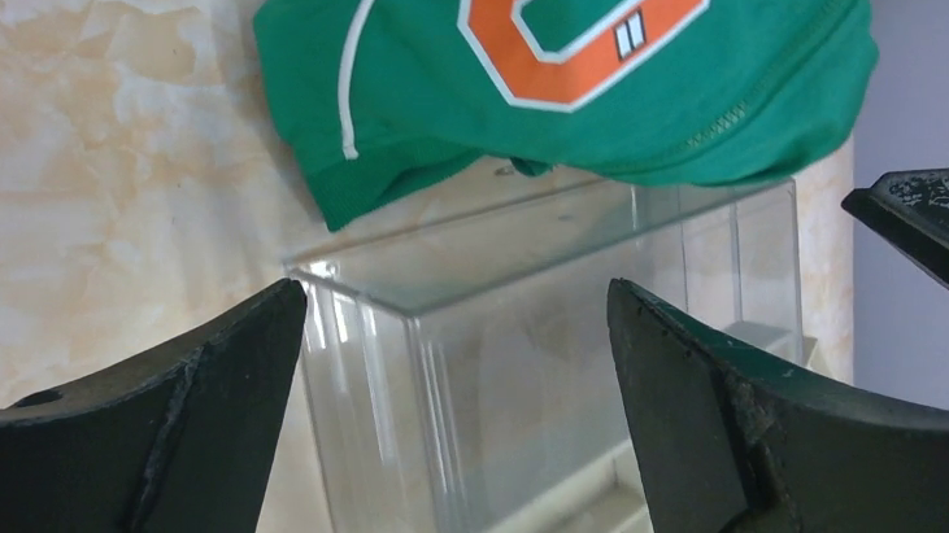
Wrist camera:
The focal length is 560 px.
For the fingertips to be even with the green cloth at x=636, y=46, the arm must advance 9.8 centimetres.
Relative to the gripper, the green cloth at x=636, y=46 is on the right.
